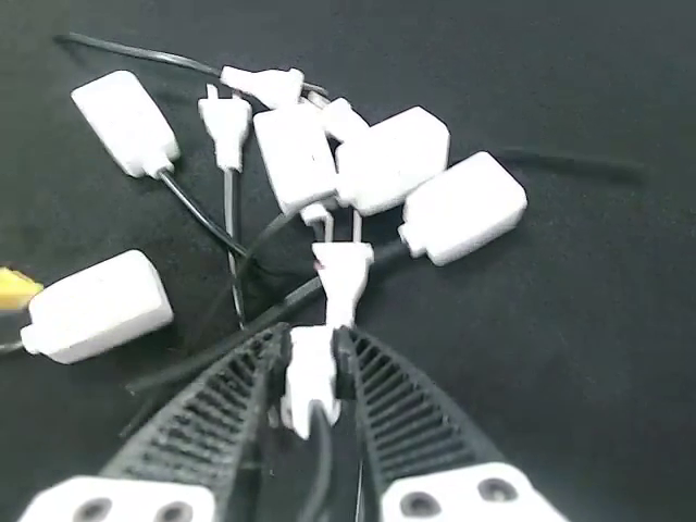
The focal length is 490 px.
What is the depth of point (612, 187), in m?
0.24
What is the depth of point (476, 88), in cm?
26.5
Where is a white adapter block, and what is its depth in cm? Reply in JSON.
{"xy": [110, 303], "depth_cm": 19.5}
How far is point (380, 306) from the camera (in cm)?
21.5
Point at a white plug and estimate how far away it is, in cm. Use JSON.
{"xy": [474, 201], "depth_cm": 21.6}
